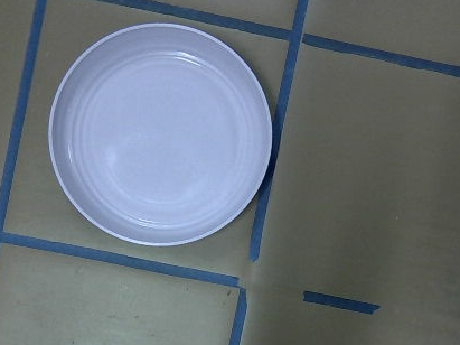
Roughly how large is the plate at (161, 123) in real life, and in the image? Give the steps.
True span ≈ 20.2 cm
Edges: (48, 134), (271, 134)
Span in pixels = 271 - 48 = 223 px
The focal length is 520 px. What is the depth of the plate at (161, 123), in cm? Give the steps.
Distance = focal length * true span / span in pixels = 520 * 20.2 / 223 = 47.1 cm
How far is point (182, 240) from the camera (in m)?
0.480
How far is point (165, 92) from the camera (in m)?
0.487
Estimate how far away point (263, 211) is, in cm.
49.8
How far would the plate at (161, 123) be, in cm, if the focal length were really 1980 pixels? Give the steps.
Distance = focal length * true span / span in pixels = 1980 * 20.2 / 223 = 179.4 cm
